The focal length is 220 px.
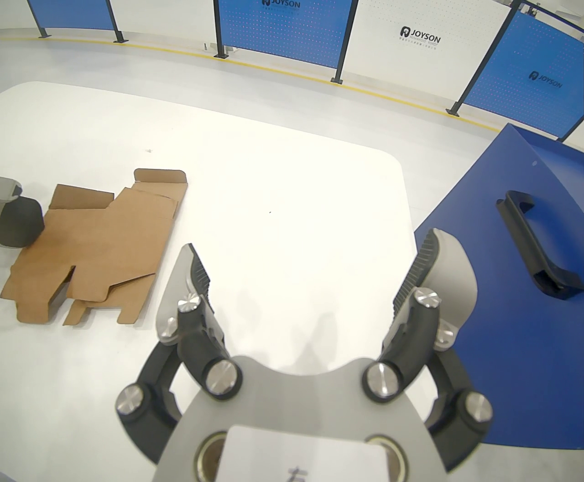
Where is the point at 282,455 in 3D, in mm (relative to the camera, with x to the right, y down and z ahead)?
(-5, 48, 42)

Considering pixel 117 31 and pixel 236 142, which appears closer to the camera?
pixel 236 142

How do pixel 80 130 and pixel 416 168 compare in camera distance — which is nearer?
pixel 80 130

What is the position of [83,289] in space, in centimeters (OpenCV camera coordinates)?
(-22.5, 6.4, 20.0)

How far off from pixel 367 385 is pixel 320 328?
19.8 centimetres

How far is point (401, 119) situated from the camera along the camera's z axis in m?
2.28

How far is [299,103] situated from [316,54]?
814mm

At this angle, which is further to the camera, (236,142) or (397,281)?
(236,142)

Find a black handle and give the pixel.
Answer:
[534,242]

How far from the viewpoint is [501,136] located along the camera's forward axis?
0.34 meters

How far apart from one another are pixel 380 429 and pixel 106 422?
0.25 meters

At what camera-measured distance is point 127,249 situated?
0.770 feet

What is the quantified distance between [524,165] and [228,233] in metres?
0.41

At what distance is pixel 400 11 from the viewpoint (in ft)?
6.63

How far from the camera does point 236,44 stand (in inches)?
97.71

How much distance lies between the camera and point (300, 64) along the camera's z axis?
2.55m

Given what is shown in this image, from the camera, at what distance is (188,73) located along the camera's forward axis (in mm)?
2210

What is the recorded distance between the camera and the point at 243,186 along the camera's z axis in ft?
1.17
